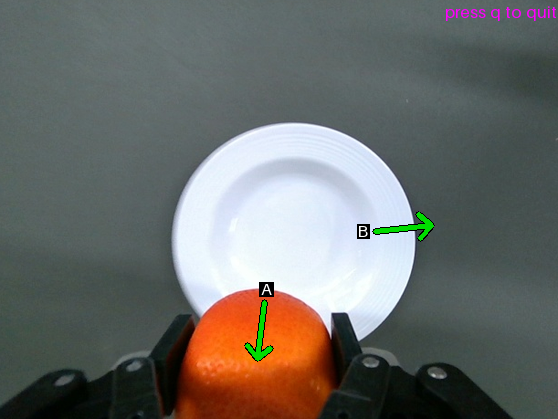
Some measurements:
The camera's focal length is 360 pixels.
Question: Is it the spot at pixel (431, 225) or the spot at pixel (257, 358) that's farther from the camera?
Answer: the spot at pixel (431, 225)

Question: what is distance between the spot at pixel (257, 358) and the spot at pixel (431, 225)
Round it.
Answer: 0.29 metres

